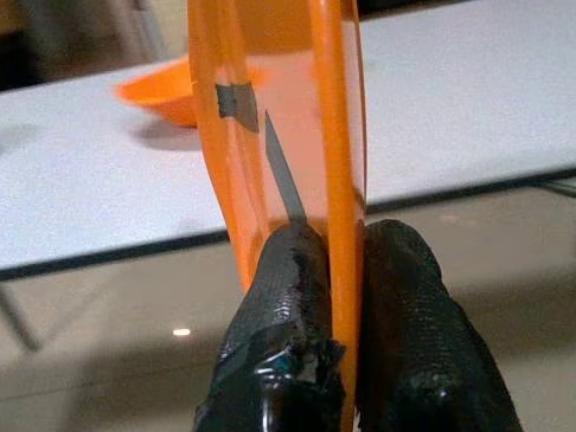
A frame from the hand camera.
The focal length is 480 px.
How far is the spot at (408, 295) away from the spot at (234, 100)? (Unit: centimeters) Approximately 10.8 centimeters
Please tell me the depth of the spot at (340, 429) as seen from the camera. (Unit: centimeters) Approximately 6.2 centimeters
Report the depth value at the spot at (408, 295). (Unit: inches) Approximately 2.7 inches
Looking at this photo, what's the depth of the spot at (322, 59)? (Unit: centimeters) Approximately 6.0 centimeters
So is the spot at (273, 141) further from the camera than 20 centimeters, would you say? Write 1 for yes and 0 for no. 0
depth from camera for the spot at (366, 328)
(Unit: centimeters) Approximately 6.8 centimeters
